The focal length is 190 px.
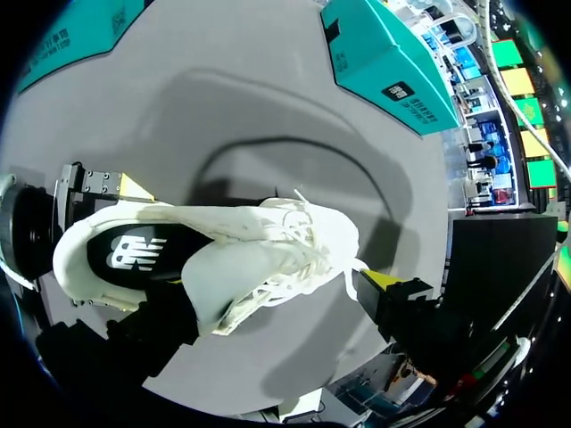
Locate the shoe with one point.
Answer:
(232, 244)

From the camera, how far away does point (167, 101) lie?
0.164m

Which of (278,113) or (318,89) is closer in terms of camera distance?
(278,113)

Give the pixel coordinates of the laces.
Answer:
[299, 222]

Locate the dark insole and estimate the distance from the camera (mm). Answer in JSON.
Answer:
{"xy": [134, 252], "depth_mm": 114}

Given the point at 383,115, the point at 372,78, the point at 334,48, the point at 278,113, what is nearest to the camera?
the point at 278,113

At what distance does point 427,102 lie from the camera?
0.274 m

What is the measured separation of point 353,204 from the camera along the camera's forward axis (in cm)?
28.7

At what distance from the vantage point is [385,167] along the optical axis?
336mm

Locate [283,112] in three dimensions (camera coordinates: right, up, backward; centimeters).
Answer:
(-0.9, 12.6, -23.5)

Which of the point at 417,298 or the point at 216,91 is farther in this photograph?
the point at 216,91

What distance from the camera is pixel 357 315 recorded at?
0.290m

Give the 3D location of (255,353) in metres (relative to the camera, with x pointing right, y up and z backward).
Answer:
(-0.048, -0.207, -0.201)

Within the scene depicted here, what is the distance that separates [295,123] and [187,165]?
15.1cm

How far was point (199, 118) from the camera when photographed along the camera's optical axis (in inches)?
7.25

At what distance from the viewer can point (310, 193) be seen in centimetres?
25.0

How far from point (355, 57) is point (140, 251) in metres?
0.389

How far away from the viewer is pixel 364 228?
29.8 centimetres

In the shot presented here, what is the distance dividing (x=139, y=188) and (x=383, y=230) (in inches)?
14.60

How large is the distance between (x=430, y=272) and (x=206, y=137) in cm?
68.4
